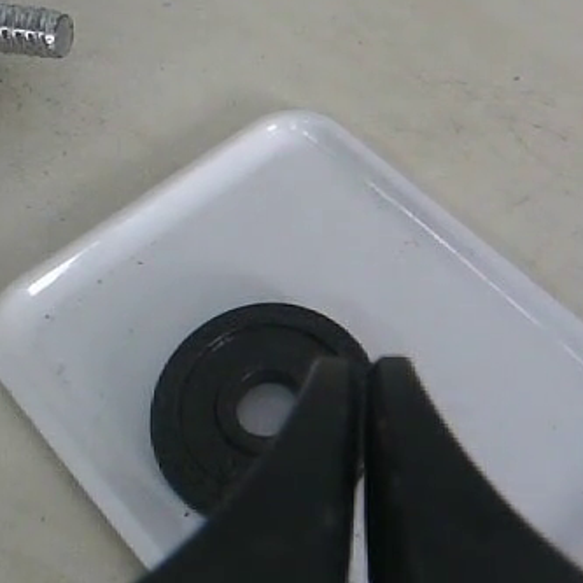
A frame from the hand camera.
To reach the black plate @ (212, 417), which way would the white tray @ (519, 382) need to slide across the image, right or left?
Left
Would the gripper's fingertips be short of the black plate @ (212, 417) after a 20 inches push forward?
No
Looking at this image, if the gripper moves 16 inches forward, will the fingertips stop short of the white tray @ (519, 382)?
No
